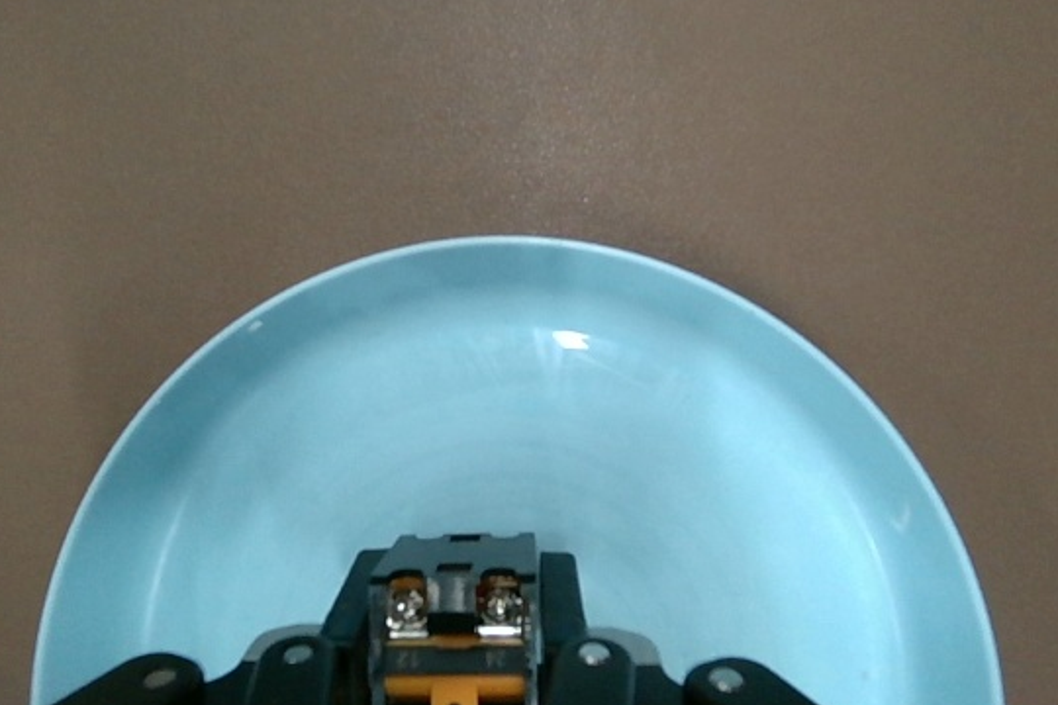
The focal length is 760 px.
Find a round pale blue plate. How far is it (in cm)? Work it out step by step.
Position in the image: (577, 394)
Edges: (107, 456), (958, 537)
Span in pixels = √((958 - 107)² + (537 - 456)²) = 855 px
Actual span ≈ 16.5 cm
Distance from the camera = focal length · actual span / span in pixels = 760 · 16.5 / 855 = 14.7 cm
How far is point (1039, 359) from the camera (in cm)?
16.3
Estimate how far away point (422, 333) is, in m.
0.162
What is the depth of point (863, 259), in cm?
16.5
